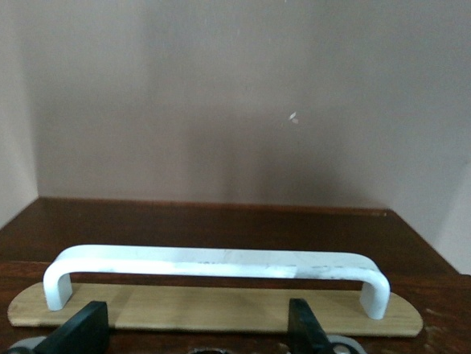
To line the hand up with the handle, how far left or right, and how far up or down? Answer: 0.038 metres left; 0.033 metres up.
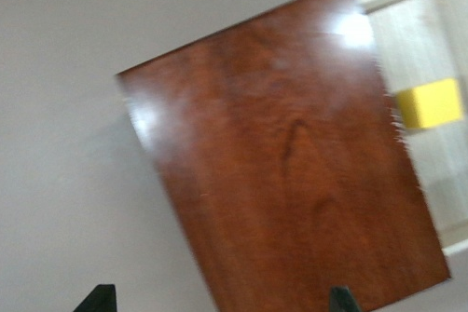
To line the hand up with the yellow block, how far left or right, and how far up or down? Answer: 0.231 metres right; 0.115 metres up.
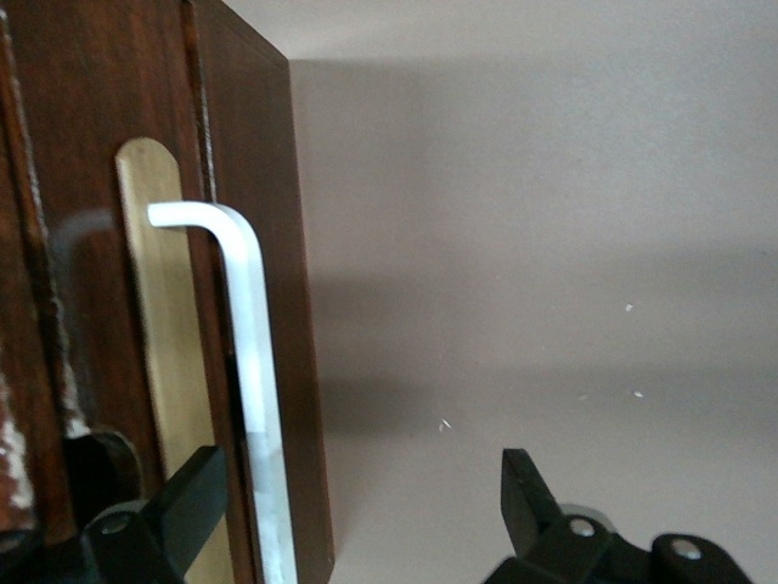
To line the hand up with the handle, how far left or right, and how far up or down? Answer: 0.038 metres left; 0.082 metres up.
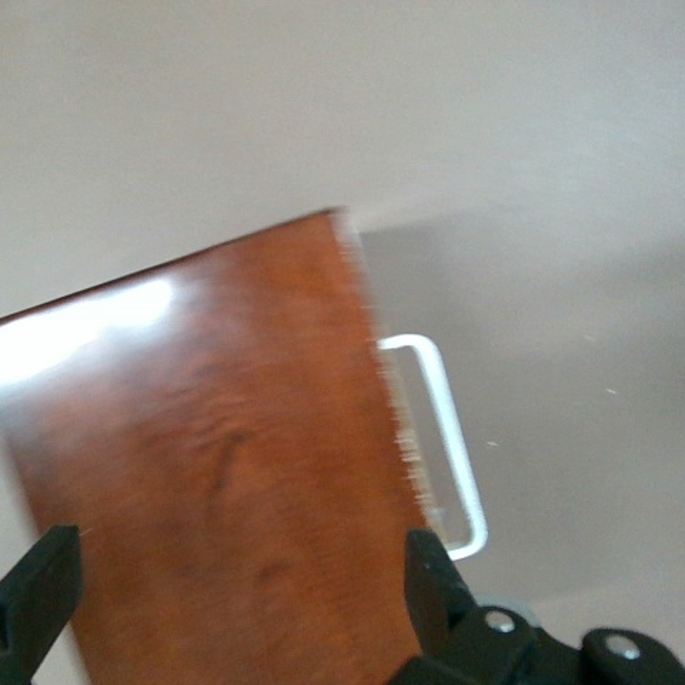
To line the hand up with the handle, how far left or right, and how far up or down? Answer: 0.161 metres right; 0.008 metres up.
